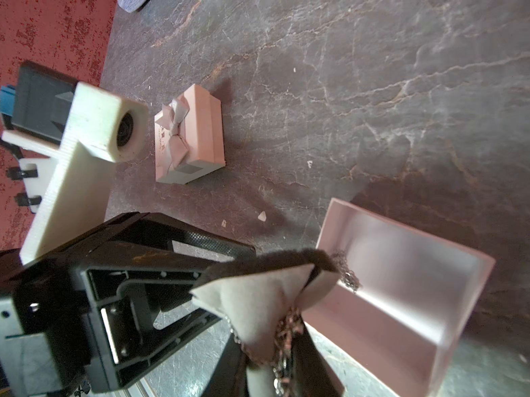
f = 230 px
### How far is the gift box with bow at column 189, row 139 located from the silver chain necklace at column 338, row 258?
roughly 16.2 centimetres

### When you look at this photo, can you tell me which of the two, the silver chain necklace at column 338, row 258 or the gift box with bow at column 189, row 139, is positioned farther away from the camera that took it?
the gift box with bow

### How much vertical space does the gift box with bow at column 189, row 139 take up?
roughly 4.4 centimetres

